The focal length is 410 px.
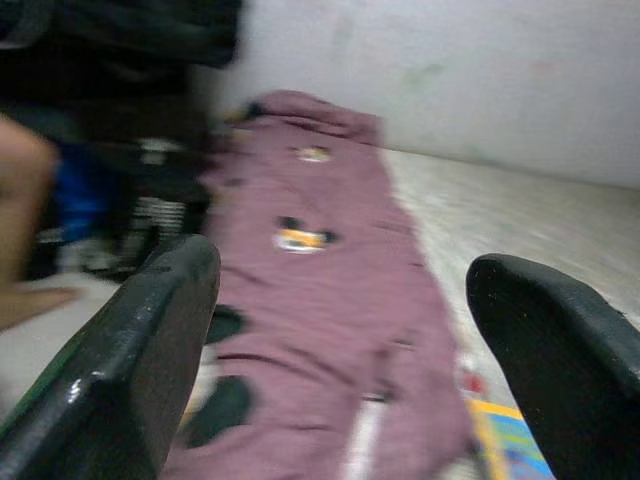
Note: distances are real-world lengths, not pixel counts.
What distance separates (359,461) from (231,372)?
211mm

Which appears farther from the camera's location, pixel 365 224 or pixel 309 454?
pixel 365 224

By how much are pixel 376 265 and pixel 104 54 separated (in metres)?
0.785

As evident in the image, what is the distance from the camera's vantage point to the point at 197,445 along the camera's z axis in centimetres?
44.4

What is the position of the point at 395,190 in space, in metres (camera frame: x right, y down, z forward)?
(0.200, -0.135, 1.145)

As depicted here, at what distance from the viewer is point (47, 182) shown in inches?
35.57

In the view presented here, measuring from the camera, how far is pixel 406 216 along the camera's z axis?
3.274 ft

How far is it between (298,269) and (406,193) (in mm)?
514

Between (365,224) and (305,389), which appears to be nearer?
(305,389)

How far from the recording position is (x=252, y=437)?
1.449 ft

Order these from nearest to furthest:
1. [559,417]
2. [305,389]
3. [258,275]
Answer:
[559,417] < [305,389] < [258,275]

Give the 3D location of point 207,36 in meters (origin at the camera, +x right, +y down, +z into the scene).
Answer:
(-0.274, -0.477, 0.961)

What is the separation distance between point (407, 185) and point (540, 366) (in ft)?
3.776

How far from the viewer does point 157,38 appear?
36.44 inches

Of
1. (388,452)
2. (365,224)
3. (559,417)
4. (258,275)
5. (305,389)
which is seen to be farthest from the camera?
(365,224)

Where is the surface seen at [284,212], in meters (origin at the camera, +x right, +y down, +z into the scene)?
(-0.088, -0.059, 0.912)

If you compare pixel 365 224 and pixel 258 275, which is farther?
pixel 365 224

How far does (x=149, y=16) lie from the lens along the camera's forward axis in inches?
35.62

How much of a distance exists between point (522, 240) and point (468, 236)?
0.531 ft

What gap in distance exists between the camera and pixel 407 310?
2.263ft

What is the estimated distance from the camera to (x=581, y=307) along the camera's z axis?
0.228ft

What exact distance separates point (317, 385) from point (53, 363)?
0.486m

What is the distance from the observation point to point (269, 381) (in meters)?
0.516
